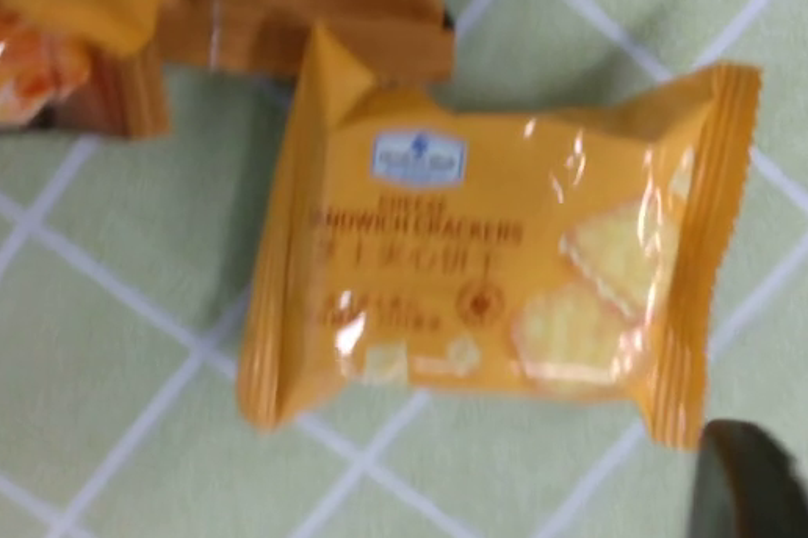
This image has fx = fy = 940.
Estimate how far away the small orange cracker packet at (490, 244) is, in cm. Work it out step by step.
True size ~ 8.4 cm
Opposite edges: (265, 225), (720, 264)
Size in pixels = sqrt((720 - 265)**2 + (264 - 225)**2) = 457 px
Depth = focal length * true size / size in pixels = 940 * 8.4 / 457 = 17.3 cm
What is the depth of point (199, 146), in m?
0.185
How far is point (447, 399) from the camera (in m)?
0.199
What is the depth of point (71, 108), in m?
0.164
